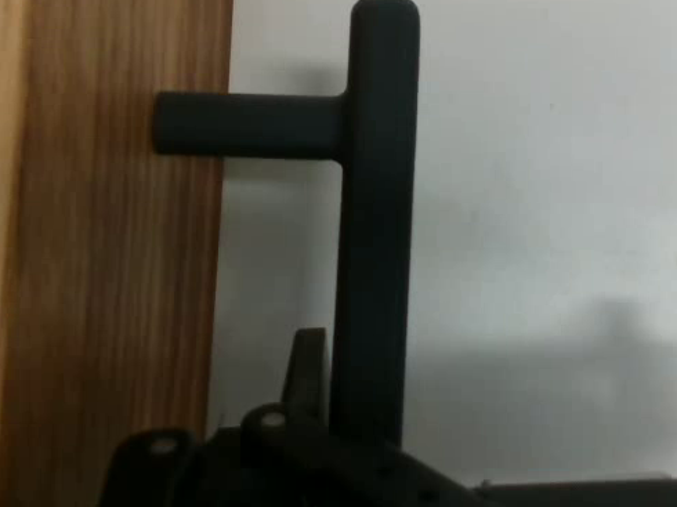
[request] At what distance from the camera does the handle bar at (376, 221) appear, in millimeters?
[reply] 160 mm
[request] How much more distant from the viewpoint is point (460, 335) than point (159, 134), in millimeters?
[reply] 46 mm
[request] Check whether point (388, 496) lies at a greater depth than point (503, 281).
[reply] no
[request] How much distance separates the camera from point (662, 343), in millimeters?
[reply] 212 mm
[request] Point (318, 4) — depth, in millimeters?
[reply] 233 mm
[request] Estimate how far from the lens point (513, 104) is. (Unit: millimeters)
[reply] 223 mm
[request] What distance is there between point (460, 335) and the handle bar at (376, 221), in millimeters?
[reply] 71 mm
